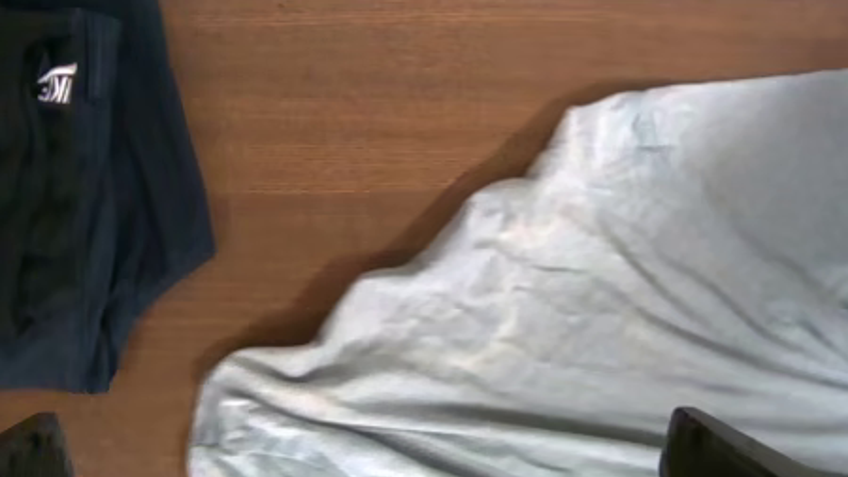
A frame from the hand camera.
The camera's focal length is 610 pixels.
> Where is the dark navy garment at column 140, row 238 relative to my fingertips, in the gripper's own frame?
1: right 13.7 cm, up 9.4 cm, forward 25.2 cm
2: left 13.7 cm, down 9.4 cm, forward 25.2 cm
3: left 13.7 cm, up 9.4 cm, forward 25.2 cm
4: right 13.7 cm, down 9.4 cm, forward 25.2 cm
2: left 13.7 cm, down 9.4 cm, forward 25.2 cm
